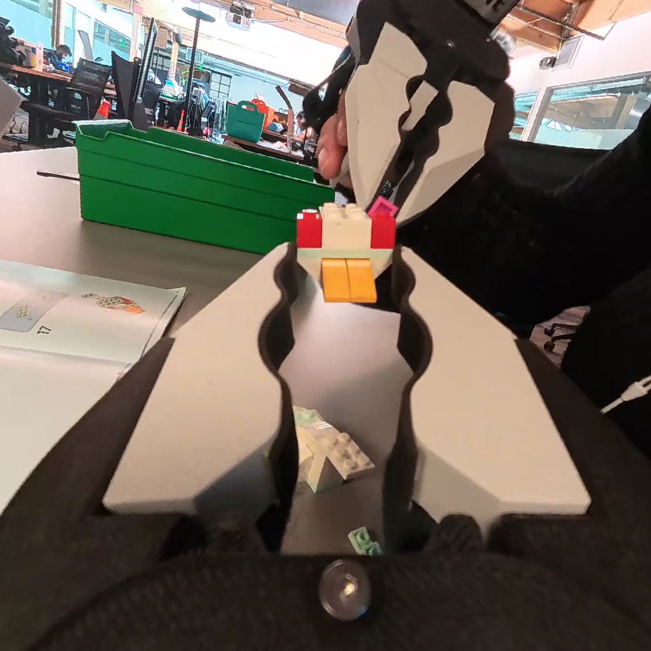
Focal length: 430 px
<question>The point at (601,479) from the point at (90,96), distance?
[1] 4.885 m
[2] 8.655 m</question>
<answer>1</answer>
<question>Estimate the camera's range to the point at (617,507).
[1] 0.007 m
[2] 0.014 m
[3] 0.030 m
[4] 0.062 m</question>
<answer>4</answer>
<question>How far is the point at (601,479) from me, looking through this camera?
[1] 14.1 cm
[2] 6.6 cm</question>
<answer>2</answer>
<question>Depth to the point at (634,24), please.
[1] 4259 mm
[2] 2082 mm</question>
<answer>1</answer>
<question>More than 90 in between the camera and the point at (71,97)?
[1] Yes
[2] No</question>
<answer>1</answer>
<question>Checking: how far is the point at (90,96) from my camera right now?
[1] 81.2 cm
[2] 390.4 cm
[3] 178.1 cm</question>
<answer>2</answer>
